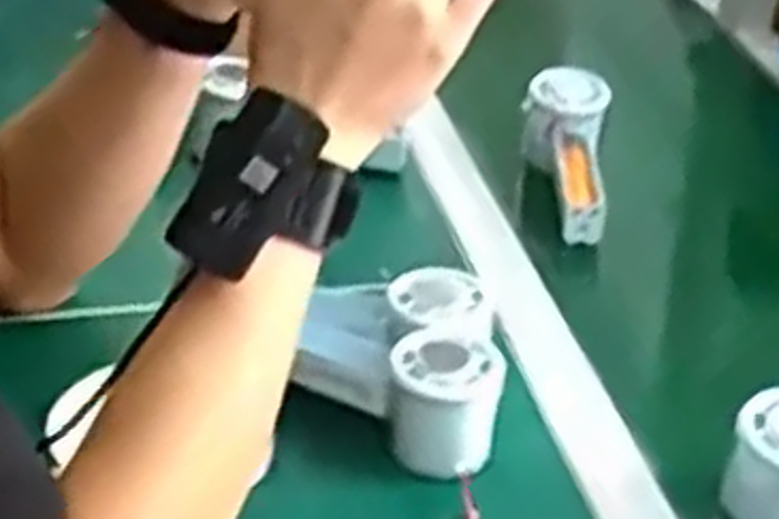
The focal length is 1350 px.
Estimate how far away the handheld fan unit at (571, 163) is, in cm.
95.8
